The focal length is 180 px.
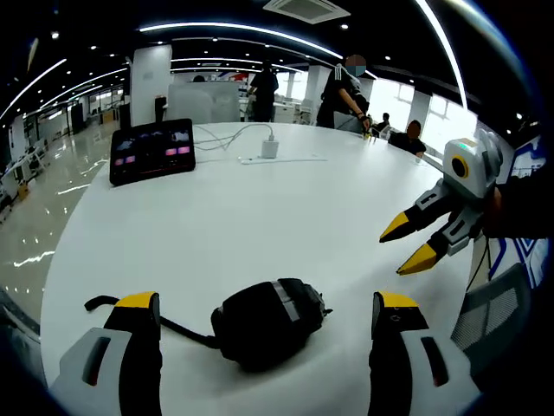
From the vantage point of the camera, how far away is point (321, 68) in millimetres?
4447

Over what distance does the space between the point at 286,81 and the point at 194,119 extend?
625.2cm

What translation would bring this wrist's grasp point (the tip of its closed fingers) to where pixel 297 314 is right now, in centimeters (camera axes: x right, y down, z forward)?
(1.2, 0.5, -1.5)

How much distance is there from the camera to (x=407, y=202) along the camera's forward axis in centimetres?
45.8

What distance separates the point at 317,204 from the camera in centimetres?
37.0

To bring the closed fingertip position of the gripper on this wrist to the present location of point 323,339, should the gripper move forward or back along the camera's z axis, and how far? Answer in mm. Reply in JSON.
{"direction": "forward", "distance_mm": 46}

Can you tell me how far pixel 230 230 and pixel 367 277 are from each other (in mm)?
220

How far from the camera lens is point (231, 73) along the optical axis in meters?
4.941

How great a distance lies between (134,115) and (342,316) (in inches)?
195.64

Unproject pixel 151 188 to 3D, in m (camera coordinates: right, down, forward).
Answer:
(-0.267, -0.051, 0.339)

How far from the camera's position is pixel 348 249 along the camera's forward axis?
276 millimetres

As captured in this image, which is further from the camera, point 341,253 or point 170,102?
point 170,102

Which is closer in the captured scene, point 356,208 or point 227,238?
point 227,238

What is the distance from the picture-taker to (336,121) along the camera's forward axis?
1.335m

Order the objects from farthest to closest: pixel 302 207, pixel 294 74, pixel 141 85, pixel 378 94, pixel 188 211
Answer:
pixel 294 74 > pixel 378 94 > pixel 141 85 > pixel 302 207 > pixel 188 211

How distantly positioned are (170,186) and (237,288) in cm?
27.8

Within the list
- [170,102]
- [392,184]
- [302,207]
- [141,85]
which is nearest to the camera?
[302,207]

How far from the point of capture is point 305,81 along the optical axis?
514.7cm

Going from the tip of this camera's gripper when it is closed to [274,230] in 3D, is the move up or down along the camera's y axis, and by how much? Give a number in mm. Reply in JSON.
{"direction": "up", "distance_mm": 29}

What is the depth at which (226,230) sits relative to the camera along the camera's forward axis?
0.902 ft

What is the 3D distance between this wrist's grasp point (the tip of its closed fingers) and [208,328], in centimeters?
10.0

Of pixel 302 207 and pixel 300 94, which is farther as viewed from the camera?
pixel 300 94

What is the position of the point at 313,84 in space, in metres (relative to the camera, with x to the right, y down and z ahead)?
(1.357, -4.195, 4.887)

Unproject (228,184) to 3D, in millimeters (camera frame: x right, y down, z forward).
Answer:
(-97, -60, 389)

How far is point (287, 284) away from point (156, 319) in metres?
0.089

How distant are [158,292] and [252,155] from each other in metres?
0.470

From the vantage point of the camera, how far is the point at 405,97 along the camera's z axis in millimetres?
3499
